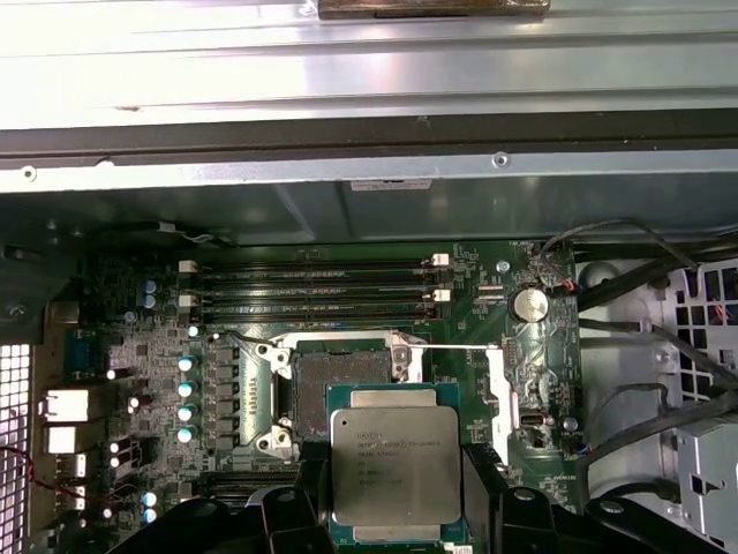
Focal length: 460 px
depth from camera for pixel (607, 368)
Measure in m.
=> 0.283 meters
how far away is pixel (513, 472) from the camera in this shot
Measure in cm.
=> 26.6 centimeters
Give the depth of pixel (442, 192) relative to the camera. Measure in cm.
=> 18.2 centimeters
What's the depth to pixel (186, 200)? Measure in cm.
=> 19.5 centimeters
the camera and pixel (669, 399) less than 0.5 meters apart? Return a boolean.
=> true
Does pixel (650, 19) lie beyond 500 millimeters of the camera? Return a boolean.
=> false
